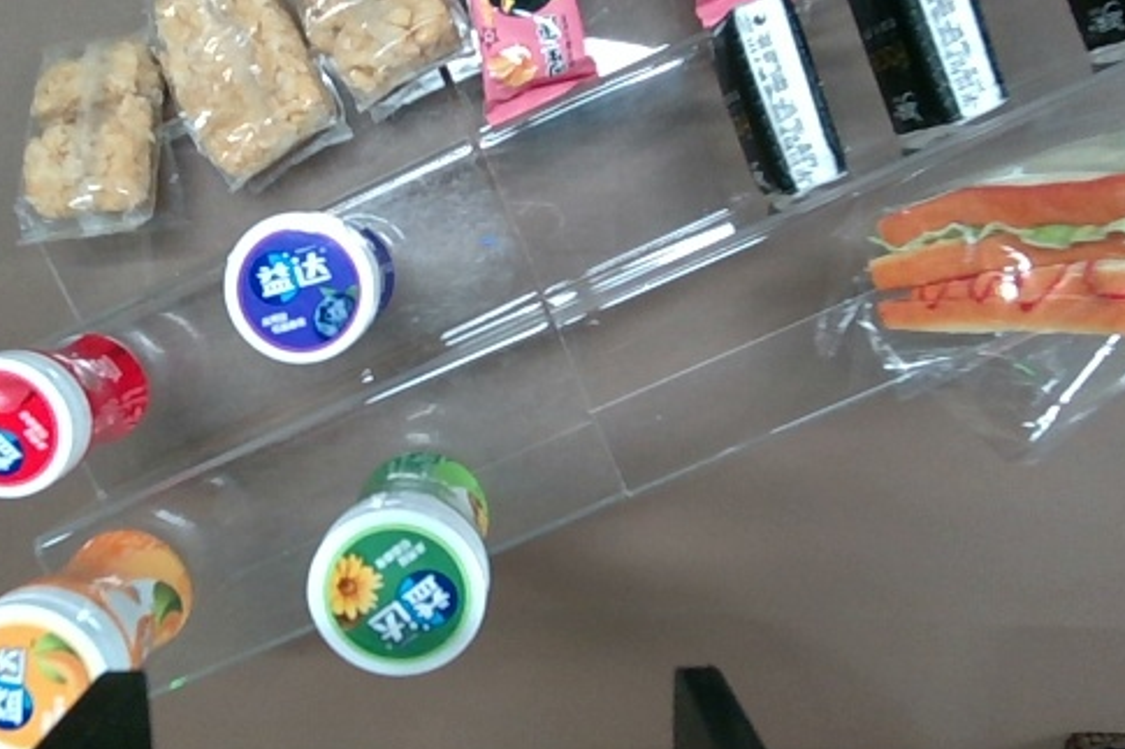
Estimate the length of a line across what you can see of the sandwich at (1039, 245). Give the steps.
Actual span ≈ 4.6 cm
Edge pixels: (1039, 182), (1039, 330)
Span in the image = 330 - 182 = 148 px
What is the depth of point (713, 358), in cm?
49.0
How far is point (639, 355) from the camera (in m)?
0.491
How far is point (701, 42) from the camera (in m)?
0.464
